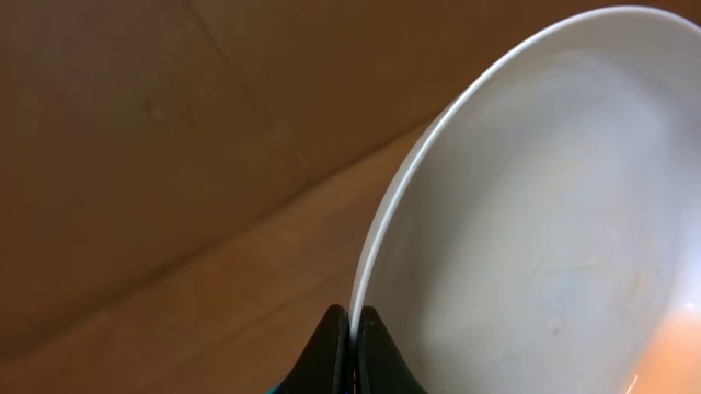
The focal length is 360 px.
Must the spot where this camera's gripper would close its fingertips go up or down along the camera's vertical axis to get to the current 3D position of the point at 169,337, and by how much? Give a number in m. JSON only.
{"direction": "down", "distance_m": 0.156}

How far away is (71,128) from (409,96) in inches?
16.39

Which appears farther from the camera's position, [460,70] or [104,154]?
[460,70]

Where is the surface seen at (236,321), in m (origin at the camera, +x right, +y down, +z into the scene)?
(-0.149, 0.159, 0.457)

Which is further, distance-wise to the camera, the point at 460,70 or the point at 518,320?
the point at 460,70

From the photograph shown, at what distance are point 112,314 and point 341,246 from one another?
1.271ft

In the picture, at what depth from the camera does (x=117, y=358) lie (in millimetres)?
491

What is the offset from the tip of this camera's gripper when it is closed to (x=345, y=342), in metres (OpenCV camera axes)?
(0.000, -0.001, -0.014)

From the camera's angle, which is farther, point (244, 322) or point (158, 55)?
point (244, 322)

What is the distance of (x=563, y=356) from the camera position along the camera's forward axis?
5.41 inches

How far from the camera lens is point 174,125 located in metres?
0.421

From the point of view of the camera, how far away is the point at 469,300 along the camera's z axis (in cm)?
11.7

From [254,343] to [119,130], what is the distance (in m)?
0.293

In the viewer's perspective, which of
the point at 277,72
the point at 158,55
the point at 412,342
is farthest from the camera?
the point at 277,72

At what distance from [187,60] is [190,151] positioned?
11.7 centimetres

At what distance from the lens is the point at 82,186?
0.429m

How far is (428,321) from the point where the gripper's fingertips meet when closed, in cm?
3.2

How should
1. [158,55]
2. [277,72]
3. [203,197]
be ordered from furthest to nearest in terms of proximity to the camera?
1. [203,197]
2. [277,72]
3. [158,55]

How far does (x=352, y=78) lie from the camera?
18.29 inches

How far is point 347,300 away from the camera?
41.8cm

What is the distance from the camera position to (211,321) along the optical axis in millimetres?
472

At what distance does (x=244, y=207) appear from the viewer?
0.542 meters

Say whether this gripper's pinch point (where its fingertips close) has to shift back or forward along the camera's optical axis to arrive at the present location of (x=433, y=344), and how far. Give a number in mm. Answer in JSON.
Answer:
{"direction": "forward", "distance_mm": 21}

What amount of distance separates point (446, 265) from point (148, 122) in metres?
0.410

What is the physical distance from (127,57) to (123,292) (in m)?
0.390

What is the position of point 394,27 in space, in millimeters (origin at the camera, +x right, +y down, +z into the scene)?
(53, -211, 439)

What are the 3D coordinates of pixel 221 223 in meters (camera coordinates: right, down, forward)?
(-0.200, 0.039, 0.547)
